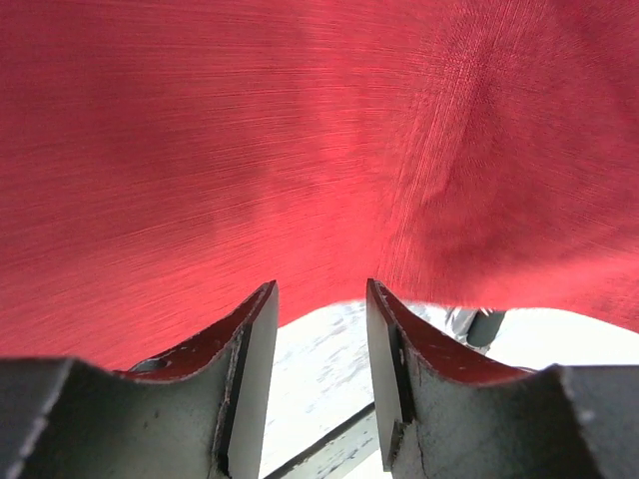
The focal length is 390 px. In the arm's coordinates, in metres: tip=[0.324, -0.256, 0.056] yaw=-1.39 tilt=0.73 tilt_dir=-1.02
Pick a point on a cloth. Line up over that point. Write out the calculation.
Cloth: at (201, 150)
Spot straight below the gripper: (254, 235)
Error right in the image ≈ -0.018 m
Error up in the image ≈ 0.047 m
Image right, in the arm's axes = (cos(yaw), sin(yaw)) = (cos(-1.39), sin(-1.39)) = (0.180, -0.984)
Image up, in the arm's axes = (-sin(yaw), cos(yaw)) = (0.984, 0.180)
Move = error right · image right + error up · image up = -0.018 · (0.180, -0.984) + 0.047 · (0.984, 0.180) = (0.043, 0.026) m
Goal = tip + move = (0.324, -0.256) + (0.043, 0.026) = (0.367, -0.230) m
Distance to move = √(0.043² + 0.026²) = 0.050 m
Lined up to begin with (within 0.02 m)? 0.050 ≥ 0.02, so no
